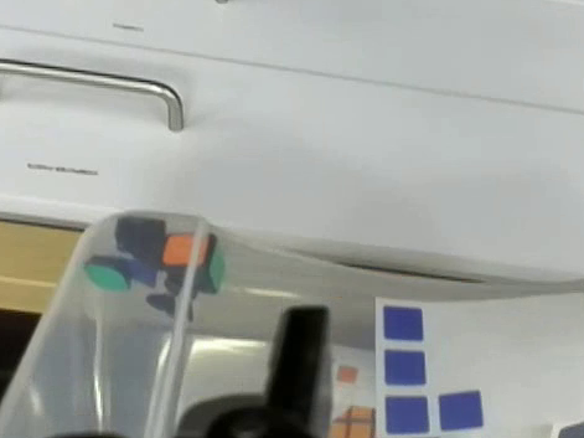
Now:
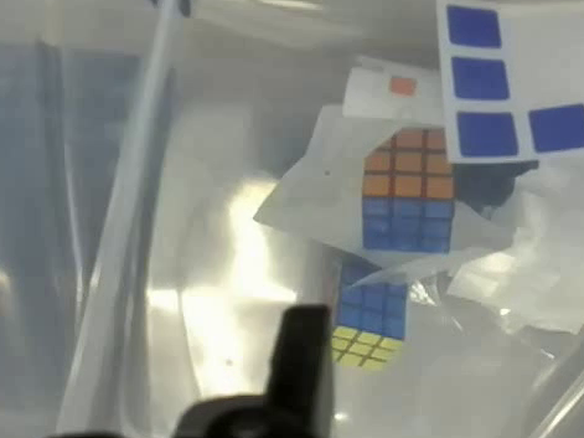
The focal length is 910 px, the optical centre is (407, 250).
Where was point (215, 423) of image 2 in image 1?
on the gripper
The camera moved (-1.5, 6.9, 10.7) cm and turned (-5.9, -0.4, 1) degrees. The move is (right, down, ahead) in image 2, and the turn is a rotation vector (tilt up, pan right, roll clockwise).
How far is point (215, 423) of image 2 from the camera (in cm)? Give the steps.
In image 1: it moves with the camera, so can't triangulate
Depth by eye ≈ 11.5 cm
